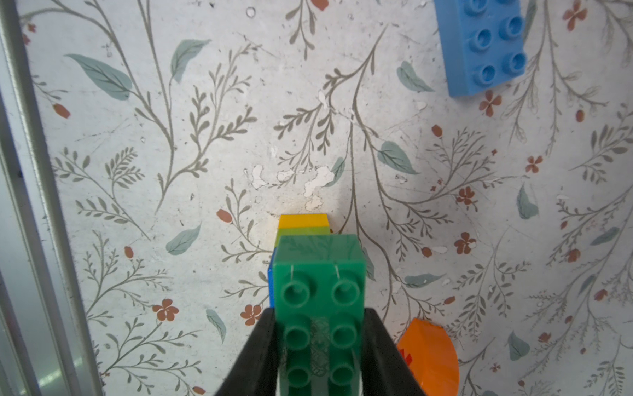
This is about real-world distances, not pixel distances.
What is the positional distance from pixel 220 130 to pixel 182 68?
0.119ft

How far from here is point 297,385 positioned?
8.7cm

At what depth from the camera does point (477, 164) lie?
0.526ft

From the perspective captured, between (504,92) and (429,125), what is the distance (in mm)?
51

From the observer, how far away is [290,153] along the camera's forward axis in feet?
0.49

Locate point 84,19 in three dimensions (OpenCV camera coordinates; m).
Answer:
(-0.122, -0.088, 0.123)

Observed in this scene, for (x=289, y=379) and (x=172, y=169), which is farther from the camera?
(x=172, y=169)

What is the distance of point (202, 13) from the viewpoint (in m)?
0.12

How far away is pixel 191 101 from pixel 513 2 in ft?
0.59

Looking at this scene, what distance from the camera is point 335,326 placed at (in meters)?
0.08

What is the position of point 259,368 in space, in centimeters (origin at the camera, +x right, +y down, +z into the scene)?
(-1.6, 4.4, 6.8)

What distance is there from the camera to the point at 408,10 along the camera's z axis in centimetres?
13.0

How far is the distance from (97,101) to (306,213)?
0.14m

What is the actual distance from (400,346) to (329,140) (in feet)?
0.56

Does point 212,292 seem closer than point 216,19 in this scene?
No

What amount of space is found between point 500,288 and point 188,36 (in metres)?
0.28

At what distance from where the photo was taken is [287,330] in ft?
0.26

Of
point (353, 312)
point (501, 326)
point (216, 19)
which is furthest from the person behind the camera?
point (501, 326)

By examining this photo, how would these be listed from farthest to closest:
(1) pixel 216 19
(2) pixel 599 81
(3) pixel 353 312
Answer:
(2) pixel 599 81 > (1) pixel 216 19 > (3) pixel 353 312

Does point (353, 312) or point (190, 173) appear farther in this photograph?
point (190, 173)

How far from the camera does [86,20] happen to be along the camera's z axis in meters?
0.12

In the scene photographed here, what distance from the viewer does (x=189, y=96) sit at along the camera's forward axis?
137 mm

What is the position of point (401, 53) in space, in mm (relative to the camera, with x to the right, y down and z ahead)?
(50, -80, 136)
